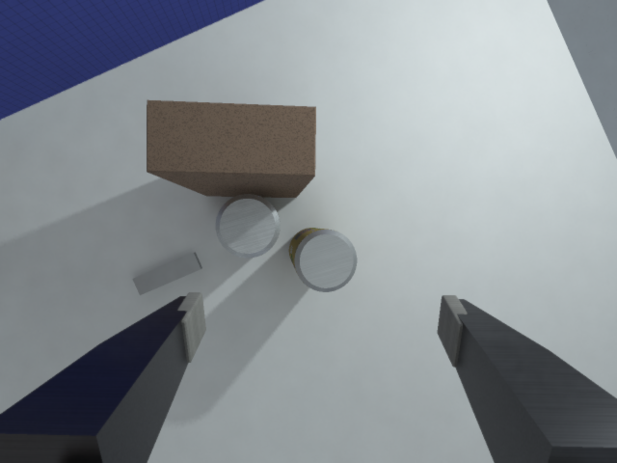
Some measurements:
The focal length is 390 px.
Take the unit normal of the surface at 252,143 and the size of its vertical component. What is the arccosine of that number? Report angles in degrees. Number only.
0

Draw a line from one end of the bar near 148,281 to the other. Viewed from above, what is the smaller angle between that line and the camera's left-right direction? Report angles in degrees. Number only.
23

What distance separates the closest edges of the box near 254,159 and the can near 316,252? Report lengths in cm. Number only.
3.7

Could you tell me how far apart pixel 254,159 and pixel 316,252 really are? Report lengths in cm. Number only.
11.3

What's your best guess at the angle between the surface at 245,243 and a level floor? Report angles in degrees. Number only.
0

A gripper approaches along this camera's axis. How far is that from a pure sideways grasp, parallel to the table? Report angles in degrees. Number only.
85

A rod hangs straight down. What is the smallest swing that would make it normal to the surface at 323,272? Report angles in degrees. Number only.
0

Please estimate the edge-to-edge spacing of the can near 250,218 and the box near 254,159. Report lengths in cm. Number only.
0.6

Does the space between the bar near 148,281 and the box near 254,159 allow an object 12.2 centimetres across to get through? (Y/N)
N

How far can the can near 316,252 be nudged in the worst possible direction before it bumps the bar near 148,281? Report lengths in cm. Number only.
10.0

